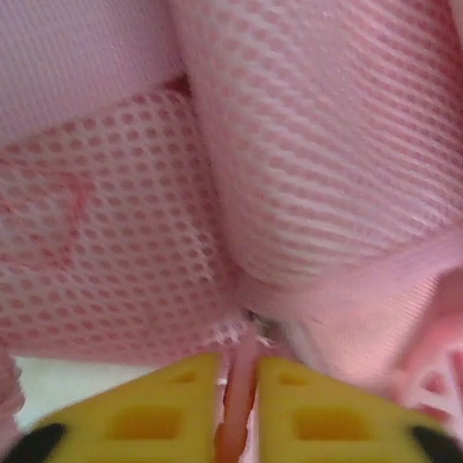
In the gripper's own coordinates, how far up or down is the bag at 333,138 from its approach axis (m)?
From the hand camera's perspective, the bag at 333,138 is offset from the gripper centerline by 0.046 m up.
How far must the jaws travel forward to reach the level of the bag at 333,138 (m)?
The bag at 333,138 lies ahead of the gripper tips, along the gripper axis, by 0.016 m.
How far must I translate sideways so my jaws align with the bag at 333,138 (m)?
The horizontal offset in the image from the tool tip to the bag at 333,138 is 0.018 m to the right.
